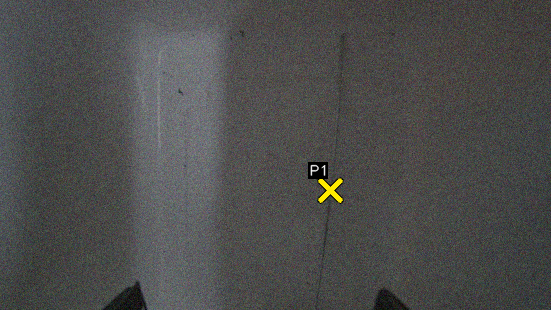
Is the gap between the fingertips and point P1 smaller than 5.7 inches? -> yep
